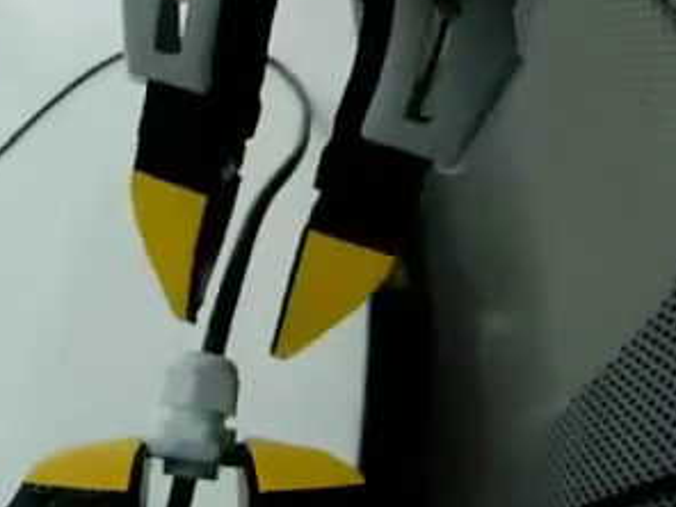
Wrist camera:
As seen in the photo, which lies farther from the camera: the spot at pixel [437, 14] or the spot at pixel [85, 377]? Answer in a sentence. Answer: The spot at pixel [85, 377] is deeper.
How far does the camera sit from the spot at pixel [190, 311]? Tell me briefly. Answer: Depth: 12.5 cm.
which is deeper the spot at pixel [71, 181] or the spot at pixel [480, 341]
Answer in a sentence. Answer: The spot at pixel [71, 181] is more distant.
How far is the spot at pixel [432, 368] from where the picture was taken? Answer in a sentence. Answer: It's 22.8 cm away.
